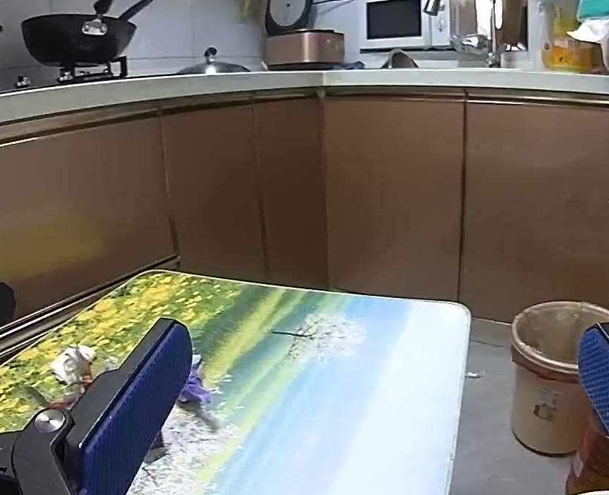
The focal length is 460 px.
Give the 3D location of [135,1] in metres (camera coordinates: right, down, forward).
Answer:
(-0.612, -0.799, 1.309)

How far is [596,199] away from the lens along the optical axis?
3.169 ft

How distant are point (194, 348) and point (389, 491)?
331mm

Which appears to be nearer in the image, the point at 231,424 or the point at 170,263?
the point at 231,424

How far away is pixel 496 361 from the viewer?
1201 millimetres

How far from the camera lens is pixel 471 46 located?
56.15 inches

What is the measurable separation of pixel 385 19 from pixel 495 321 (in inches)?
49.11

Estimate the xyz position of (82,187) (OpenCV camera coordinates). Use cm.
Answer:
(-41.9, -9.9, 77.3)

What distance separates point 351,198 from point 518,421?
81.5cm

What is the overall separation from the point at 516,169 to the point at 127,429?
1164 millimetres

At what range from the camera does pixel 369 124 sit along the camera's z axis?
4.189ft

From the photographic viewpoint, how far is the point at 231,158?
1.088m

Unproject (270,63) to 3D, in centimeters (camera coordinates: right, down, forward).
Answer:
(-15.5, -72.5, 171.8)

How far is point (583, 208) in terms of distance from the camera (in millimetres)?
992

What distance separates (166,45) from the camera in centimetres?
146.3

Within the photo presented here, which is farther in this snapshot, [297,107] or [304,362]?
[297,107]

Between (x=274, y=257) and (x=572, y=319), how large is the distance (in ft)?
2.640

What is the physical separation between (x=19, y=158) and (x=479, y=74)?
1.051 meters

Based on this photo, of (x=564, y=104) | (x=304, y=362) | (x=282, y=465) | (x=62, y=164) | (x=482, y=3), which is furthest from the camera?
(x=482, y=3)

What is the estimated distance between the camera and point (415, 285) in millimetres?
1361

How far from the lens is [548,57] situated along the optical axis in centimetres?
129.6

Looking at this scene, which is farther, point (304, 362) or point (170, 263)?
point (170, 263)

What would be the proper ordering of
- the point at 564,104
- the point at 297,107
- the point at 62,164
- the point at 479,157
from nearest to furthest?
the point at 62,164, the point at 564,104, the point at 479,157, the point at 297,107
